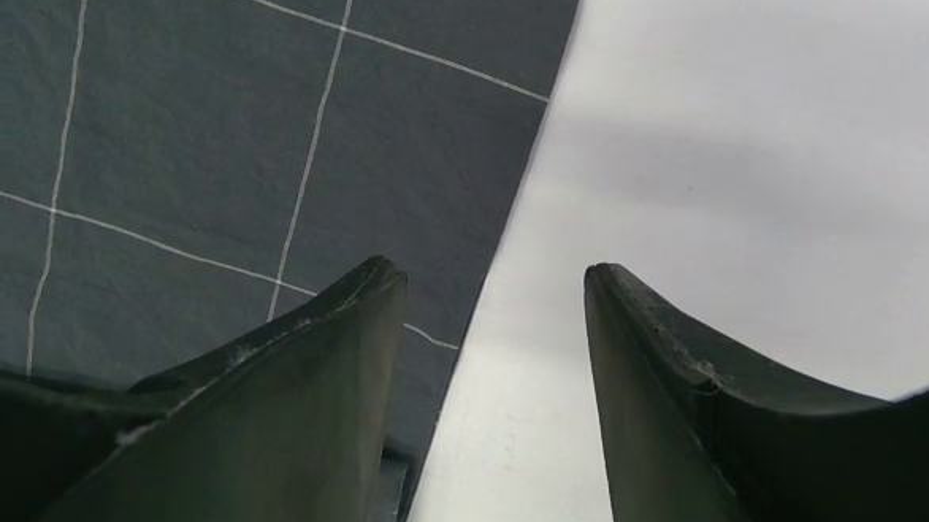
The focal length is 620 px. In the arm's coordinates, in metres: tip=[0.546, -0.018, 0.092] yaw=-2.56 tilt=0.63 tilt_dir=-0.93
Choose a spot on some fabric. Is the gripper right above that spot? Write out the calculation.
Fabric: pixel (265, 86)
Spot straight below the gripper: (505, 195)
Gap right in the image ≈ -0.084 m
Gap up in the image ≈ 0.037 m
Image right, in the arm's axes = (cos(yaw), sin(yaw)) = (cos(-2.56), sin(-2.56)) = (-0.836, -0.549)
Image up, in the arm's axes = (-sin(yaw), cos(yaw)) = (0.549, -0.836)
Move = gap right · image right + gap up · image up = -0.084 · (-0.836, -0.549) + 0.037 · (0.549, -0.836) = (0.091, 0.015) m
New position = tip + move = (0.546, -0.018) + (0.091, 0.015) = (0.637, -0.003) m
Distance to move = √(0.091² + 0.015²) = 0.092 m
Lined up (within 0.02 m)? 0.092 ≥ 0.02, so no
